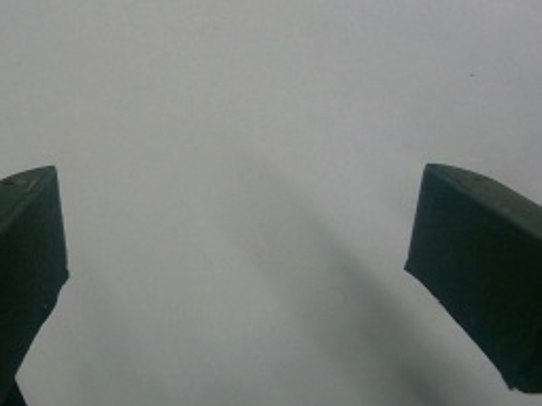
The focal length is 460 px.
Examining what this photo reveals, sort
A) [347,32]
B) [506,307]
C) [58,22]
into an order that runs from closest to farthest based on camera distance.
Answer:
[506,307] < [347,32] < [58,22]

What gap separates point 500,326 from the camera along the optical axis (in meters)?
0.082

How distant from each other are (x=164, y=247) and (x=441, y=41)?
0.403 feet

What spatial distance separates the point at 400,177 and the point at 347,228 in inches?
0.94

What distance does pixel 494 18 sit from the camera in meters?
0.174

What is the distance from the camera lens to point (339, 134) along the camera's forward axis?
0.545 ft

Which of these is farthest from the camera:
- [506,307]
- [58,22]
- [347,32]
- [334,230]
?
[58,22]

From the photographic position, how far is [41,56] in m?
0.222

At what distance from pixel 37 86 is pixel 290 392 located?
182mm

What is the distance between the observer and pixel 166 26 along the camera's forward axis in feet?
0.690

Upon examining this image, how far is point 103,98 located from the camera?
199mm

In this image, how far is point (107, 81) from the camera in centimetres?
20.3

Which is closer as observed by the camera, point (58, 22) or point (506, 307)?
point (506, 307)

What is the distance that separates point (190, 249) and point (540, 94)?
12.2cm

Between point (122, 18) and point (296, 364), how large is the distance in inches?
7.13

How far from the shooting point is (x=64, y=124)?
19.7 cm

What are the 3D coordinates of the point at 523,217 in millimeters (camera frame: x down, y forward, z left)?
(2, 80, -40)

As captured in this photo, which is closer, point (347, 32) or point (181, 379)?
point (181, 379)

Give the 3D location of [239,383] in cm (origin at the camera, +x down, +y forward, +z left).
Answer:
(5.3, 13.6, 1.0)

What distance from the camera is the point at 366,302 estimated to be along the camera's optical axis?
13.9 centimetres

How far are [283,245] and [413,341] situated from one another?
0.046 meters

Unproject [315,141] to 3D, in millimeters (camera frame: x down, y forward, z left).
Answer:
(-22, 167, -15)

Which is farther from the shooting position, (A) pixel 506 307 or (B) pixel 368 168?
(B) pixel 368 168
